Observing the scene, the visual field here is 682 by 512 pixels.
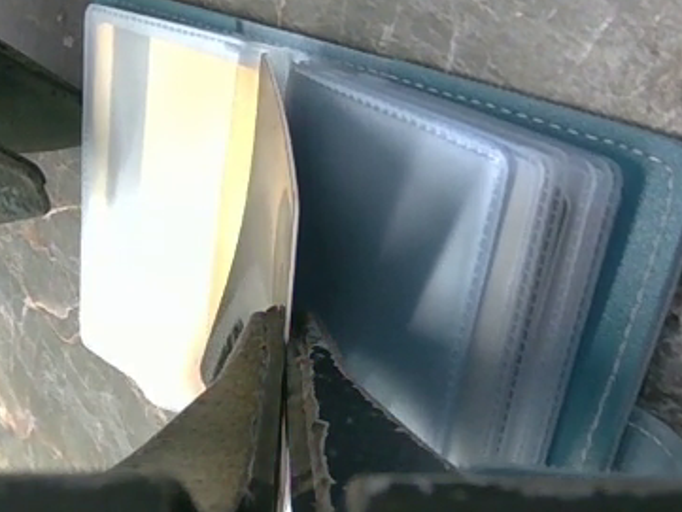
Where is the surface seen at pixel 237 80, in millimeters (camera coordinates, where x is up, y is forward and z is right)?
(36, 164, -21)

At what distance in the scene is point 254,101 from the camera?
162 mm

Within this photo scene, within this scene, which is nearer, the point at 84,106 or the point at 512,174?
the point at 512,174

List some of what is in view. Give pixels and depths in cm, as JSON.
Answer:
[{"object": "teal card holder", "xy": [614, 252], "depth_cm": 12.2}]

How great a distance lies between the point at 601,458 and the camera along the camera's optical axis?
0.424ft

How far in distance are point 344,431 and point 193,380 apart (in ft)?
0.374

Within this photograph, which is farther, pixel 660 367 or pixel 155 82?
pixel 155 82

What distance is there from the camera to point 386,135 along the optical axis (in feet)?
0.434

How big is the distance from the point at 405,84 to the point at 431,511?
0.119 metres

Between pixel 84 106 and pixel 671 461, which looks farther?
pixel 84 106

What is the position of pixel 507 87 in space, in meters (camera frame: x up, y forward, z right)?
(0.028, 0.135, 0.027)

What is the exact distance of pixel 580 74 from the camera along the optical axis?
0.125 meters

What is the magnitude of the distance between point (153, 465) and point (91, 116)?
0.465ft

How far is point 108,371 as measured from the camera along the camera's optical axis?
0.252 meters

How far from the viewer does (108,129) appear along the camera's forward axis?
0.198 metres

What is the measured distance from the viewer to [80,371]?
266 mm

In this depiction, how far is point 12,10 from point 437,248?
0.193 metres

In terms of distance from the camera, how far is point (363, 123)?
0.136 m
